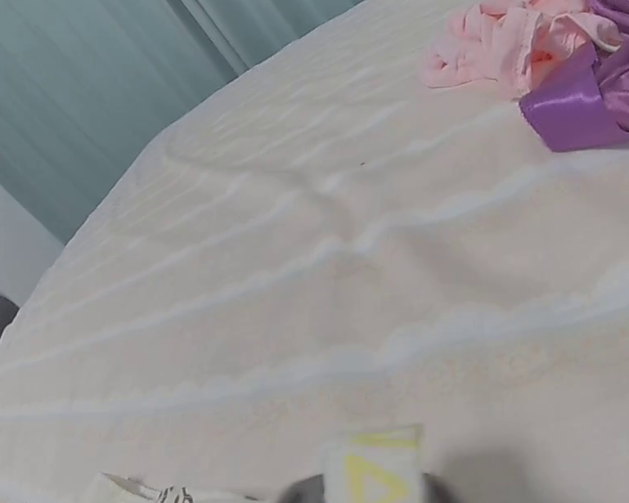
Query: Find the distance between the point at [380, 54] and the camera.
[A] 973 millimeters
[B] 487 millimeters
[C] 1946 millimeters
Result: B
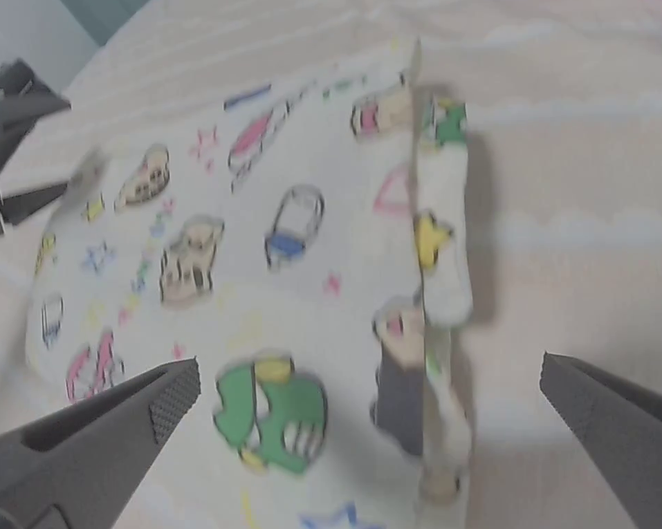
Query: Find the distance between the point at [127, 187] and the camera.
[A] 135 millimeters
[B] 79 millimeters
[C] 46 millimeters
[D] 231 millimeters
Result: D
